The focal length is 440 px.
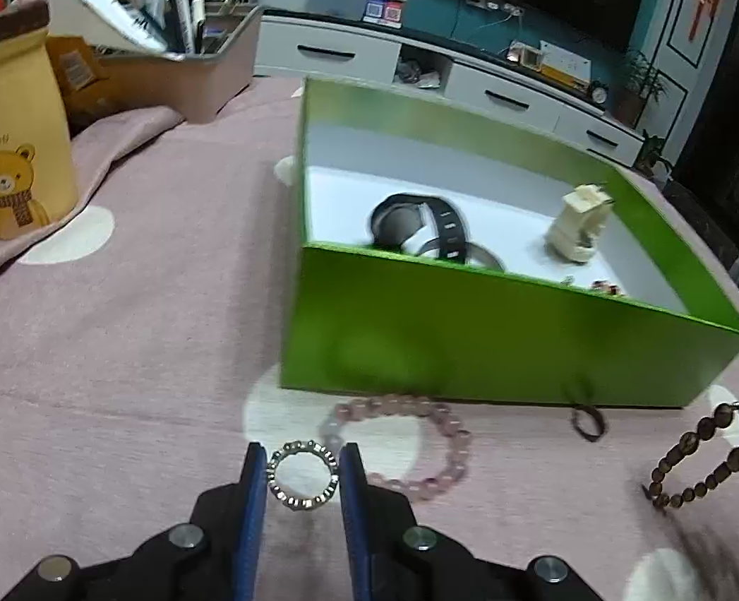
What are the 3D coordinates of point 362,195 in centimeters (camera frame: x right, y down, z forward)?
(-0.4, -7.5, 30.2)

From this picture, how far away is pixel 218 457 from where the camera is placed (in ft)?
0.47

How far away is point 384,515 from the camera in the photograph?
86 mm

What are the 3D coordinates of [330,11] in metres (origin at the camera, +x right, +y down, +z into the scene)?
(-0.107, -1.199, 1.505)

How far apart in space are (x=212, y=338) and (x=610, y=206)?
341 millimetres

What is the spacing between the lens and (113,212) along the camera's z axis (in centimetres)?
23.1

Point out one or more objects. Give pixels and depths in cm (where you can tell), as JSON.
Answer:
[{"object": "shiny metal beaded ring", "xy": [303, 484]}, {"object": "pink bracelet", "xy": [407, 441]}, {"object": "soft pink knitted cloth", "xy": [54, 349], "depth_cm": 15.3}]

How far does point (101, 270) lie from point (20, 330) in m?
0.05

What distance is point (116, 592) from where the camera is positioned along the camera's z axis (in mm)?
56

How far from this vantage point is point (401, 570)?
70mm

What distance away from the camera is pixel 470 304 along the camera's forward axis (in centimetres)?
14.8

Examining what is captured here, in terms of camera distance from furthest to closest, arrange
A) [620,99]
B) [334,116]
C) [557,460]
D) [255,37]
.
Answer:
[620,99] → [255,37] → [334,116] → [557,460]

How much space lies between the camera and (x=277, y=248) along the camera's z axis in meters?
0.24

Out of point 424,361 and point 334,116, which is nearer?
point 424,361

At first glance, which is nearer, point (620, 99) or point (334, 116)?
point (334, 116)

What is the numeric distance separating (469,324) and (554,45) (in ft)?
7.87

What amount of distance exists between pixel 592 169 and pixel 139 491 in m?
0.40

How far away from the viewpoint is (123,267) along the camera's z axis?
0.653 ft
